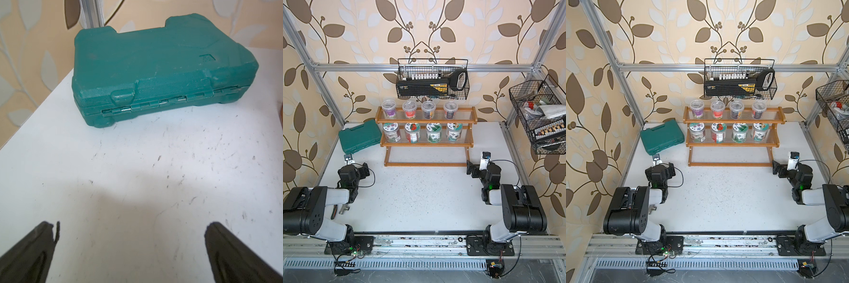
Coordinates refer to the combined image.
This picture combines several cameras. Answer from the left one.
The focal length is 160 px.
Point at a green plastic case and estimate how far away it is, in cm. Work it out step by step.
Position in the image: (162, 69)
Edges: (71, 82), (245, 48)
Span in pixels = √((245 − 71)² + (82 − 48)²) = 177 px
True span ≈ 23.7 cm
Distance = focal length × true span ÷ span in pixels = 160 × 23.7 ÷ 177 = 21.4 cm
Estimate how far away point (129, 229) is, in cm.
14.8
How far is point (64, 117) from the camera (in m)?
0.238
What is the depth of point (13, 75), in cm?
25.3
